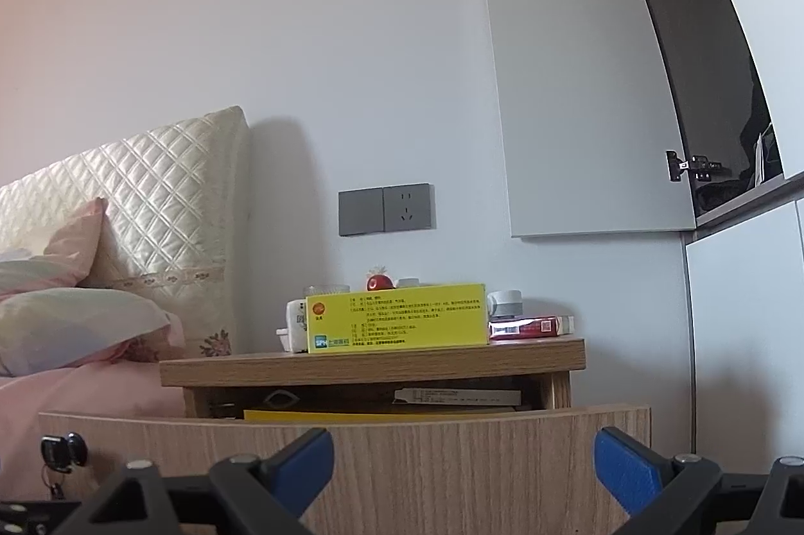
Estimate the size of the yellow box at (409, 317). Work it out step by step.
True size ≈ 16.2 cm
Edge pixels: (307, 323), (486, 313)
Size in pixels = √((486 − 307)² + (323 − 313)²) = 179 px
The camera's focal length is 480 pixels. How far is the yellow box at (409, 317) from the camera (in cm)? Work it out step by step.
Distance = focal length × true size / size in pixels = 480 × 16.2 / 179 = 43.4 cm
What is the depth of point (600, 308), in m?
0.852
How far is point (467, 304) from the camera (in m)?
0.410
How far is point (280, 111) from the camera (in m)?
0.878
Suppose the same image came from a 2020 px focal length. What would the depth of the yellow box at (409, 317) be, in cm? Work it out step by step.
Distance = focal length × true size / size in pixels = 2020 × 16.2 / 179 = 182.8 cm
